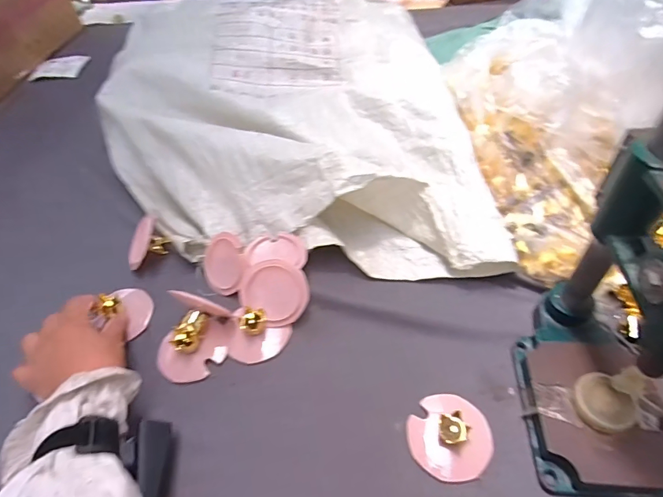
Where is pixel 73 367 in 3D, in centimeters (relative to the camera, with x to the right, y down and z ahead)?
(-23.3, 10.8, 38.0)

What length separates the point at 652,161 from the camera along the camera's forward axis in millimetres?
287

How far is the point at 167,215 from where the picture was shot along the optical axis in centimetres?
57.1

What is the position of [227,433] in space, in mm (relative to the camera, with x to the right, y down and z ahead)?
(-104, 185, 415)

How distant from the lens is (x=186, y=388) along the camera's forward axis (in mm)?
432

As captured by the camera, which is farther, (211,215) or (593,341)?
(211,215)

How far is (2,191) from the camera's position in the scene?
26.15 inches

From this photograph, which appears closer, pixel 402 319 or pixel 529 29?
pixel 402 319

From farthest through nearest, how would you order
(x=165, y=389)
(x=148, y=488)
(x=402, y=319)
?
(x=402, y=319)
(x=165, y=389)
(x=148, y=488)

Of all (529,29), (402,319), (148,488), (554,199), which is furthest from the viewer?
(529,29)

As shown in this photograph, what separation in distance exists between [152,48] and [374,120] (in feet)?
1.399

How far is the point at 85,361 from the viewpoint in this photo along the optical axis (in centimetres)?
38.4

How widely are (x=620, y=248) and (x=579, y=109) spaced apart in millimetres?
298

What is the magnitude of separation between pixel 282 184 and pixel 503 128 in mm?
363

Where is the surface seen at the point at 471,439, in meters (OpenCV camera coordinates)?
(0.129, 0.176, 0.375)

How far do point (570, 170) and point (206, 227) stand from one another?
485 mm

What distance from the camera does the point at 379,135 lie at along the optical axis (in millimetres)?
630

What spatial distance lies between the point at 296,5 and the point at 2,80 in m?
0.638

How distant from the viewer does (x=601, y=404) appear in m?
0.353

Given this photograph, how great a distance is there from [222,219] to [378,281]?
0.737ft

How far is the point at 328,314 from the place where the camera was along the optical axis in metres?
0.490

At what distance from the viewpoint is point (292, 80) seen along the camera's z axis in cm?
72.3
